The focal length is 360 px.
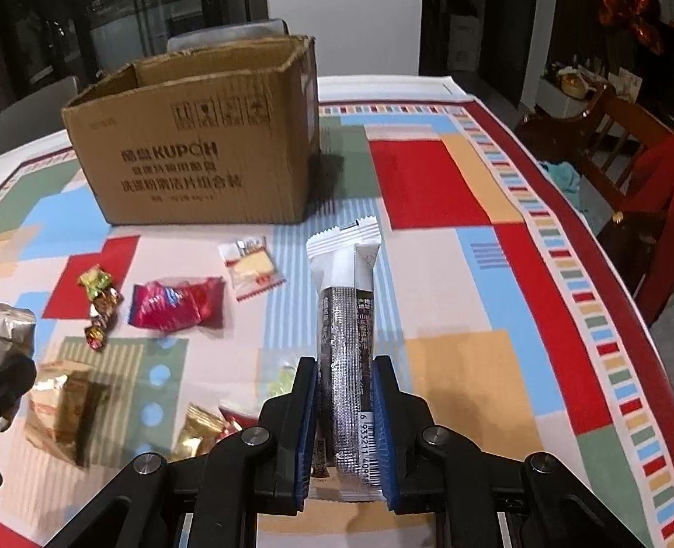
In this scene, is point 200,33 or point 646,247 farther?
point 200,33

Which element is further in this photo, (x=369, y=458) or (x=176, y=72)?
(x=176, y=72)

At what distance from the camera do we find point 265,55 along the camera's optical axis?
1.095 feet

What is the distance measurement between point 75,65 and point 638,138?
219.6 centimetres

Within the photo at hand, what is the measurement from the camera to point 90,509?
4.4cm

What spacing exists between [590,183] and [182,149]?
807mm

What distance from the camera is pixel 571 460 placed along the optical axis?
174mm

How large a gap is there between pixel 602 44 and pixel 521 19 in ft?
2.295

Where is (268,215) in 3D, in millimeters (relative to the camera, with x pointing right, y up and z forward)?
(-62, 53, 323)

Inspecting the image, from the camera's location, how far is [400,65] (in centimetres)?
127.5

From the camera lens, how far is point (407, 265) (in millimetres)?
295

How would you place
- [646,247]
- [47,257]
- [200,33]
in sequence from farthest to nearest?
[200,33] → [646,247] → [47,257]

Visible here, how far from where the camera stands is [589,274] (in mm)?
277

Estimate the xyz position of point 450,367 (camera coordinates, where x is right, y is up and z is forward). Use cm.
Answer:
(7.7, -6.3, 23.1)

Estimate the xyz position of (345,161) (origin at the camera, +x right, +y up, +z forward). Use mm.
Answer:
(10, 133, 412)

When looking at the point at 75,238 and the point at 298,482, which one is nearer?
the point at 298,482

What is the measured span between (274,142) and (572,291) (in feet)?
0.917

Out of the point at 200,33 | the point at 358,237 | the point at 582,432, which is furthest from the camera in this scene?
the point at 200,33

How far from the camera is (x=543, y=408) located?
203mm

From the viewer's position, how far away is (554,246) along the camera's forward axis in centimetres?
30.3

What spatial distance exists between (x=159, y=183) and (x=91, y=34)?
162.4 centimetres

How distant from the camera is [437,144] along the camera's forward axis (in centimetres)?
44.0

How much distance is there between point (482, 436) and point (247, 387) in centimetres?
15.6
